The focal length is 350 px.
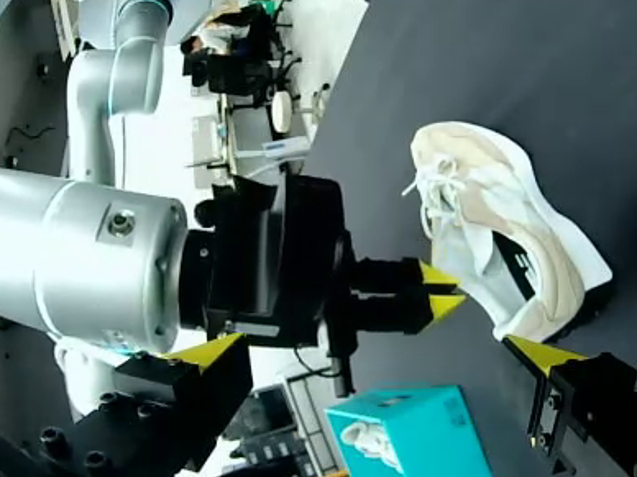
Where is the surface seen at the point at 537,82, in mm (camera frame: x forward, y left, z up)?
(269, -214, 155)

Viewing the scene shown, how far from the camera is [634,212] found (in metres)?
0.201

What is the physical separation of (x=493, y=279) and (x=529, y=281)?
3.6cm

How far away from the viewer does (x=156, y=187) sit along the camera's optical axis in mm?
3467

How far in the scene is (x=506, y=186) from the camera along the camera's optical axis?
28.1cm

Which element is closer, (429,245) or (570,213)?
(570,213)

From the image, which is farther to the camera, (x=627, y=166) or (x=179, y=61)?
(x=179, y=61)

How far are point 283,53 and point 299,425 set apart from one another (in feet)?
11.840

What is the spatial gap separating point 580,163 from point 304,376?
2.916 metres

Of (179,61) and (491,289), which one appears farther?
(179,61)

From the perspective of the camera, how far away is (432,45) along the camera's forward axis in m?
0.403

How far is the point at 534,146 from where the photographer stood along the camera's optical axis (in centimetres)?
29.3

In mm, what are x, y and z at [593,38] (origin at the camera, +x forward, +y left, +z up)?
(194, -236, 176)

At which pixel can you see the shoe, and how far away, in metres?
(511, 228), 0.252 metres

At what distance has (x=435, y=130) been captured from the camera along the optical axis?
0.363 metres

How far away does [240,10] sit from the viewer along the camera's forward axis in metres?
3.319

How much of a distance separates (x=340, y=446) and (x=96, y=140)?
0.810m

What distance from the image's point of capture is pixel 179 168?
11.893 ft
